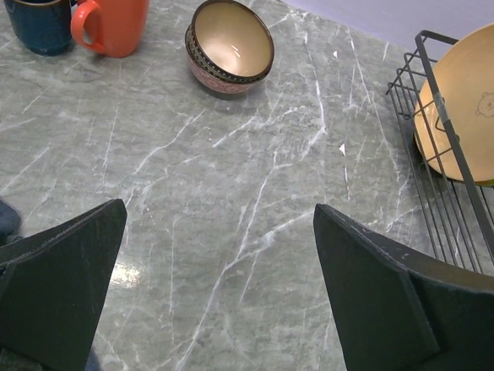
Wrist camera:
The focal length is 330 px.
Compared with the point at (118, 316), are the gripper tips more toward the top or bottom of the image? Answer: top
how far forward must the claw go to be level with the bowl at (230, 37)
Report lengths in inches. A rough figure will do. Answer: 14 in
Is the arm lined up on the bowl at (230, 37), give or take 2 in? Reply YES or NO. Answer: NO
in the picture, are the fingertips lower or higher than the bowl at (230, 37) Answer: lower
